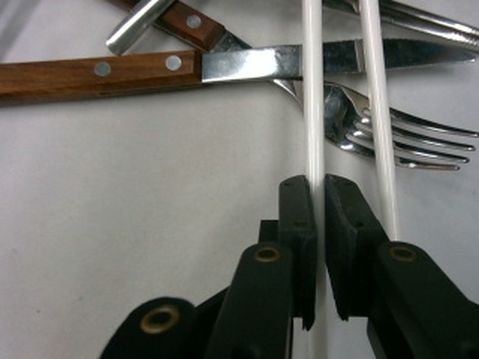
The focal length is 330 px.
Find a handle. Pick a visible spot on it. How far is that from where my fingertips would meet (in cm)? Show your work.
Where the fingertips would meet: at (318, 198), depth ~ 11.2 cm
Handle: at (27, 83), depth ~ 12.2 cm
Ahead = object depth - fingertip depth = 12.2 - 11.2 = 1.0 cm
Right of the fingertips ~ -11.0 cm
Down from the fingertips ~ -4.3 cm
Distance = sqrt(ahead**2 + right**2 + down**2) = sqrt(1.0**2 + (-11.0)**2 + (-4.3)**2) = 11.9 cm
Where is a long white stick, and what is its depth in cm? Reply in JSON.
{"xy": [371, 35], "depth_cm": 10.4}
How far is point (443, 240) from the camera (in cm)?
11.7
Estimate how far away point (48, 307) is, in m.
0.11
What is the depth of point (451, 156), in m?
0.12
